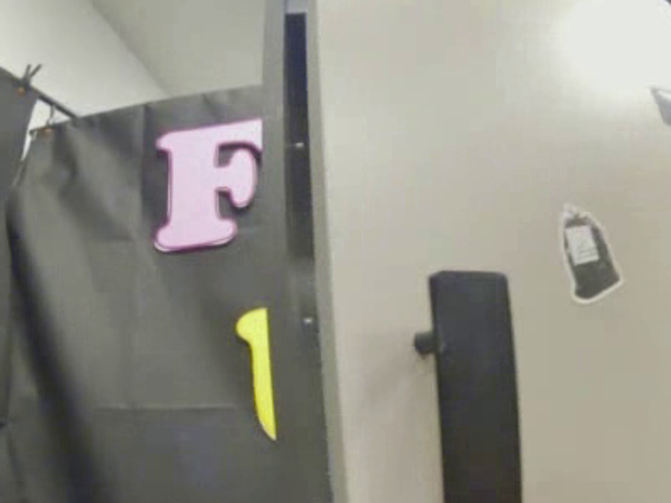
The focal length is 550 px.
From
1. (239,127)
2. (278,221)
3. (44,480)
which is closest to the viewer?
(278,221)

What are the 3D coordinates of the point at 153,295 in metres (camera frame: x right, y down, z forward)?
(-0.371, 0.092, 1.055)

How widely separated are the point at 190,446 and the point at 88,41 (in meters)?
2.272

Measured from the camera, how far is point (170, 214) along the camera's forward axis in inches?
45.23

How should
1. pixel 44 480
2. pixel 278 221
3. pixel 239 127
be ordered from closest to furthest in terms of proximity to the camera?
pixel 278 221 < pixel 44 480 < pixel 239 127

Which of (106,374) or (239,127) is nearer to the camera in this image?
(106,374)

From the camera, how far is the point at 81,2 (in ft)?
7.224

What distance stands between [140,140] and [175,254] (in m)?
0.380

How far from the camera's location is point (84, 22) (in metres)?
2.221

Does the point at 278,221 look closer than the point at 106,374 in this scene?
Yes

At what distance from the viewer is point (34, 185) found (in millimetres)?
1162

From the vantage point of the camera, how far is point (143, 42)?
9.090ft

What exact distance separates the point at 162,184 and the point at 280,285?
36.75 inches

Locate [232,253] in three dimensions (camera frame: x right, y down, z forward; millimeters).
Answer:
(-211, 0, 1101)

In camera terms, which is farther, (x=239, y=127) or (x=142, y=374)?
(x=239, y=127)

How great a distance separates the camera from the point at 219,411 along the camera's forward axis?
0.944 m

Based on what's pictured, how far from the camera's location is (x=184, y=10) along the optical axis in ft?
8.417

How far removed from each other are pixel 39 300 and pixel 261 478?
0.621 metres

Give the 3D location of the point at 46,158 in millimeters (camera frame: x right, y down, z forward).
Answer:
(-727, -295, 1219)

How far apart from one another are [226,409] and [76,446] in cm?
31.7

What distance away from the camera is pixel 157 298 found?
1052 millimetres

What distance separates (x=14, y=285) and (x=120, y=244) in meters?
0.266

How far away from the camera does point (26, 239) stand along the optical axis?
3.525 feet
